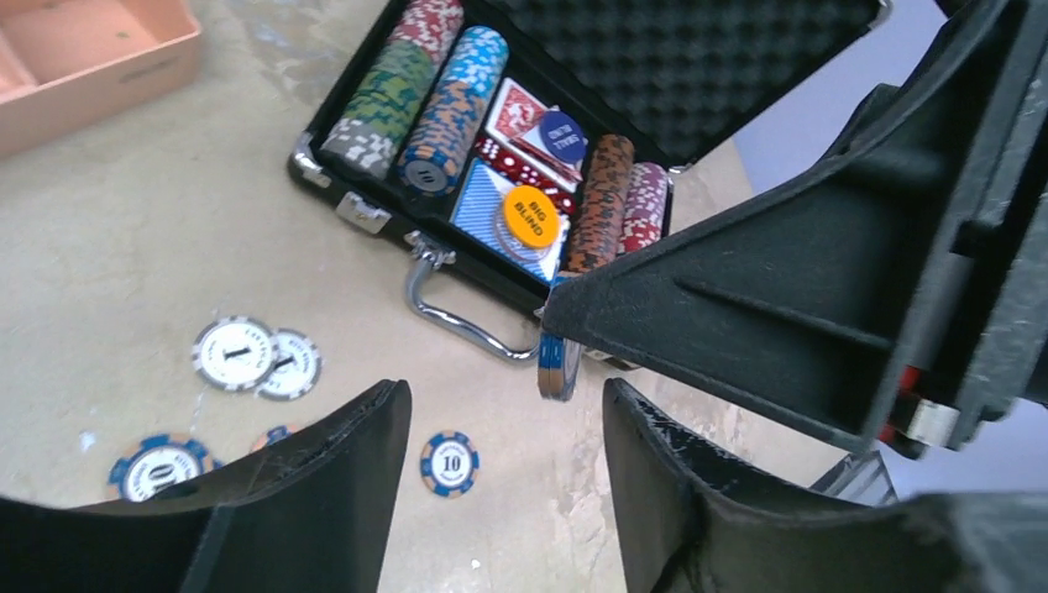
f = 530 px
Would you mind estimating how wide the yellow button at pixel column 529, row 210 is? (Unit: millimeters) Just the number.
Answer: 50
The silver handle at pixel column 430, row 256 is how far from the camera? (Unit: millimeters) Just the number.
Answer: 335
Say the depth of the yellow button at pixel column 529, row 210. (Unit: millimeters) Just the number.
Answer: 387
The yellow button at pixel column 529, row 210 to the silver handle at pixel column 430, row 256, how far? (Unit: millimeters) Just the number.
Answer: 89
